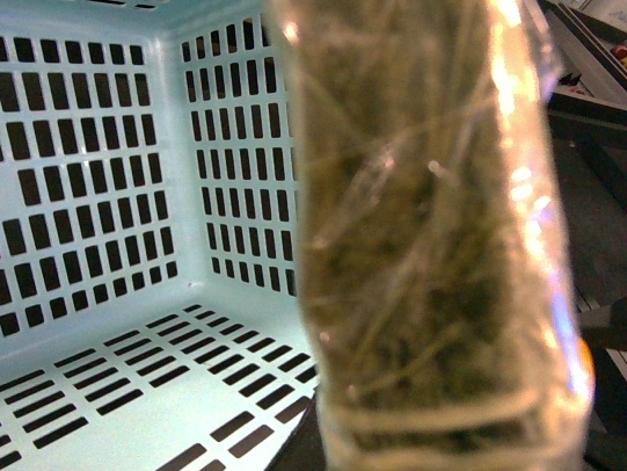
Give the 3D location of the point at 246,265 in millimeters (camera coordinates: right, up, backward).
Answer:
(-50, -22, -351)

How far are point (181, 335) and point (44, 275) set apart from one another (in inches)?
3.79

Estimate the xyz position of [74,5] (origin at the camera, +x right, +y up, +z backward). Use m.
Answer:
(-0.139, 0.134, -0.271)

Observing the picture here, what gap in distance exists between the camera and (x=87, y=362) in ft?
0.930

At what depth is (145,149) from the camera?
0.336 metres

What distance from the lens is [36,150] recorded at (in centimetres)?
27.9

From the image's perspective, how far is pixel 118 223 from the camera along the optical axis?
1.061 ft

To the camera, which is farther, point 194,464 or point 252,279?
point 252,279

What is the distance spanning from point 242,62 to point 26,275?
0.621ft

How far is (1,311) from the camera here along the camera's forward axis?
0.281 meters

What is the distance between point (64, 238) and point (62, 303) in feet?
0.134

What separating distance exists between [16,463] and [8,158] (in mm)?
164

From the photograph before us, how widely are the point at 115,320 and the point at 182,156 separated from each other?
4.97 inches

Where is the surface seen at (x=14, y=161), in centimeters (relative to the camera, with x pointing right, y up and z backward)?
(-17.2, 4.2, -27.1)

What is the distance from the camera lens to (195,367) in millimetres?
307

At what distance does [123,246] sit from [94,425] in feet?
0.383

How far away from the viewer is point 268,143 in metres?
0.344

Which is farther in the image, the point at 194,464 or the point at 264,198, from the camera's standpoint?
the point at 264,198

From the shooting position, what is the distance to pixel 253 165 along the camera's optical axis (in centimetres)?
32.1

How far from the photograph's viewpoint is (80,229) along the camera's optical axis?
1.017 feet
